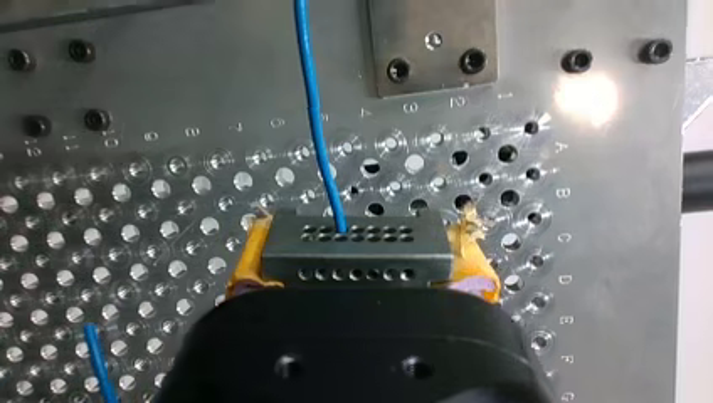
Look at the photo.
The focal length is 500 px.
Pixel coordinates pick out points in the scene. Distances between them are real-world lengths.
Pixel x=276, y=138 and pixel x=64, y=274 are 5.3 inches apart.
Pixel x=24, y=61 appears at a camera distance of 9.1 inches.
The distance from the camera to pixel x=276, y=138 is 9.2 inches.
